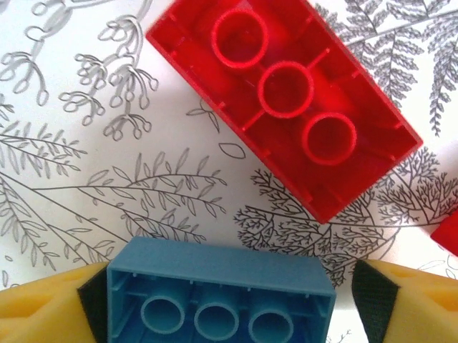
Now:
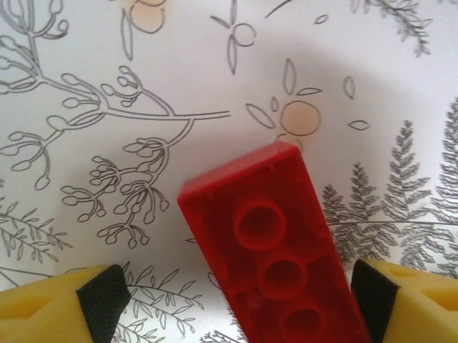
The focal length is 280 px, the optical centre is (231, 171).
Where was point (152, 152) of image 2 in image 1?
[125, 33]
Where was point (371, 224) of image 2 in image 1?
[383, 35]
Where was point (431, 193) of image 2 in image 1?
out of view
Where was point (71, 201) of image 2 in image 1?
[72, 107]
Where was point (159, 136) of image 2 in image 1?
[126, 13]
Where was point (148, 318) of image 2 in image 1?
[176, 207]
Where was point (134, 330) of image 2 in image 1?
[168, 223]
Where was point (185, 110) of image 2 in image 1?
out of view
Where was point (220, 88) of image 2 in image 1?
out of view
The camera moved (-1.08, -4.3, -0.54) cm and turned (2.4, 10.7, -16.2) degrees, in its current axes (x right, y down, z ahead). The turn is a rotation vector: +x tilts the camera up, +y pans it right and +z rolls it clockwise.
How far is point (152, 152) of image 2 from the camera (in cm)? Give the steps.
In image 1: (125, 33)
Lens distortion: small
Corrected for the turn = (125, 33) rotated by (-2.4, -10.7, 16.2) degrees = (110, 4)
Shift in y = 4 − 152 = -148 px
Pixels from centre = 4 − 171 = -167 px
Depth = (focal length × move down − pixels from centre × move ahead) ÷ shift = (280 × (-4.3) − (-167) × (-0.54)) ÷ (-148) = (-1204 − 90.18) ÷ (-148) = -1294.18 ÷ (-148) = 8.7 cm
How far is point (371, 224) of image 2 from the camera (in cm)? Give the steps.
In image 1: (383, 35)
Lens distortion: small
Corrected for the turn = (383, 35) rotated by (-2.4, -10.7, 16.2) degrees = (346, 96)
Shift in y = 96 − 224 = -128 px
Pixels from centre = 96 − 171 = -75 px
Depth = (focal length × move down − pixels from centre × move ahead) ÷ shift = (280 × (-4.3) − (-75) × (-0.54)) ÷ (-128) = (-1204 − 40.5) ÷ (-128) = -1244.5 ÷ (-128) = 9.7 cm
